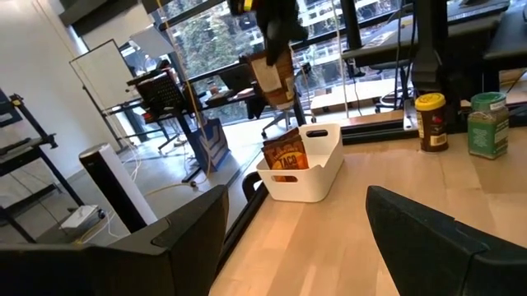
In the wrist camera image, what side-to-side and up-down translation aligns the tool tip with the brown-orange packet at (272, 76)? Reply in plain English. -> Relative to where the gripper currently aims, the brown-orange packet at (272, 76) lies 0.1 cm left and 1.9 cm up.
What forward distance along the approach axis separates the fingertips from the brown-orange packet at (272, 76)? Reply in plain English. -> The gripper's remaining advance to be level with the brown-orange packet at (272, 76) is 38.7 cm.
